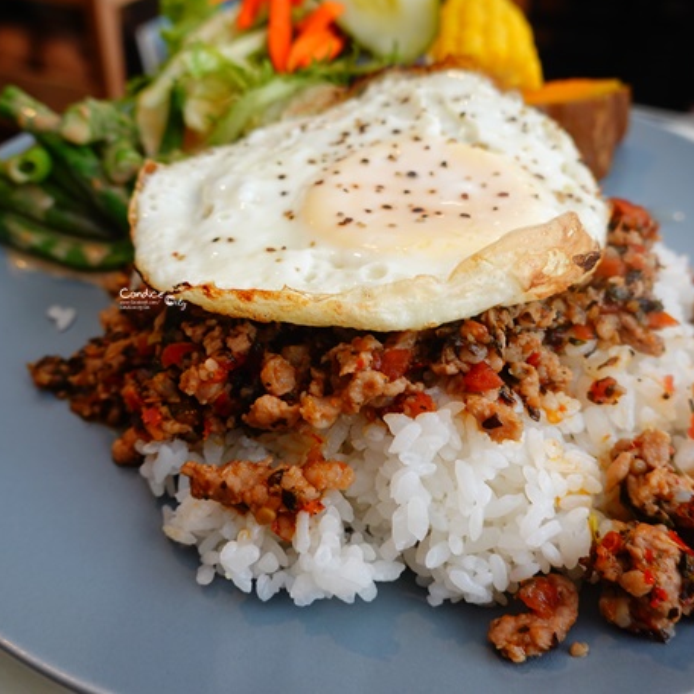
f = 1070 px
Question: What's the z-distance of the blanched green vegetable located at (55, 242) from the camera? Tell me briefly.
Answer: Looks like 11.3 inches.

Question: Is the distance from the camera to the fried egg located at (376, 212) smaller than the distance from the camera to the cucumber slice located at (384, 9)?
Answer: yes

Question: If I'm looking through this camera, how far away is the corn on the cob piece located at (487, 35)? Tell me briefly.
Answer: 12.7 inches or so.

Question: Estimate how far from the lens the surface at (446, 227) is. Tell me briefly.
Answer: Estimated at 9.3 inches.

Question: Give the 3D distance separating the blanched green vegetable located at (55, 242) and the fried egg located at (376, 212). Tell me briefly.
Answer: About 3.7 inches.

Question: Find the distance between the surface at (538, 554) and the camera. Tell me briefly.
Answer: About 8.5 inches.

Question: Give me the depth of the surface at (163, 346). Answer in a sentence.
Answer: The depth is 9.5 inches.

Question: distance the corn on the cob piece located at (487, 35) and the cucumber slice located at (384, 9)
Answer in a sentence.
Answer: My estimate is 1.6 inches.

